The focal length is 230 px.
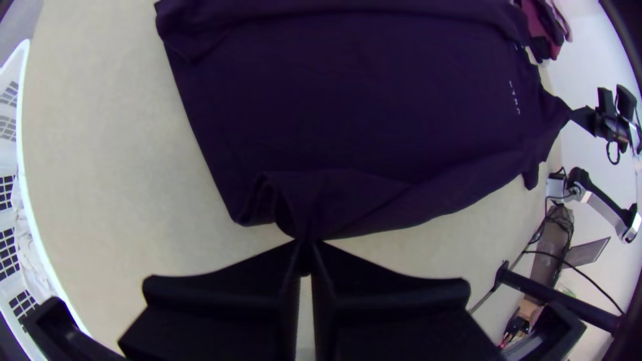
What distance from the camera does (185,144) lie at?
0.503ft

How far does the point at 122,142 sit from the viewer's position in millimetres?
138

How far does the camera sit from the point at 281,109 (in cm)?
16.7

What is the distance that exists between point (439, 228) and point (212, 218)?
0.231 meters

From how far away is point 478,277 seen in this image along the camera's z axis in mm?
270

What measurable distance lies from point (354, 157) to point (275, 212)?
0.078 m

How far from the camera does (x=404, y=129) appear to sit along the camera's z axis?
0.650 ft

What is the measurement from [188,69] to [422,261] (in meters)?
0.292

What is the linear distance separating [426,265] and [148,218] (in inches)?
11.06

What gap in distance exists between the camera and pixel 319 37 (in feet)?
0.546

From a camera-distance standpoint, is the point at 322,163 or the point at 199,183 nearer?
the point at 199,183

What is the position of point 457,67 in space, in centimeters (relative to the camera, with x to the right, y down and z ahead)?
(19.0, -14.6, 21.4)

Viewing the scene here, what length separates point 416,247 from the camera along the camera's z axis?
0.720ft

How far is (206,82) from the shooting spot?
0.493 ft

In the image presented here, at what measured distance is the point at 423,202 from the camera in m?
0.199

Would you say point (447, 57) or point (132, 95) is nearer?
point (132, 95)

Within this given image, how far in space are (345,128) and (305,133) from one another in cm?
3.4

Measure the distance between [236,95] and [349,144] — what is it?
0.319 feet

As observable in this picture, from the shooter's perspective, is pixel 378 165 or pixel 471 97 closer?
pixel 378 165

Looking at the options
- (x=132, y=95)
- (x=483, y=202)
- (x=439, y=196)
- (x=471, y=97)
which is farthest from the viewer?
(x=483, y=202)

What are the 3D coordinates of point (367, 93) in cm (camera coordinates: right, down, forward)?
(5.5, -7.9, 18.5)

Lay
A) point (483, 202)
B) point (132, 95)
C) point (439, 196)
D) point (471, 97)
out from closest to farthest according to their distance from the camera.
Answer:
point (132, 95) → point (439, 196) → point (471, 97) → point (483, 202)

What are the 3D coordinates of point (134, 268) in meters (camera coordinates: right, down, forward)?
(-0.147, 0.072, 0.149)
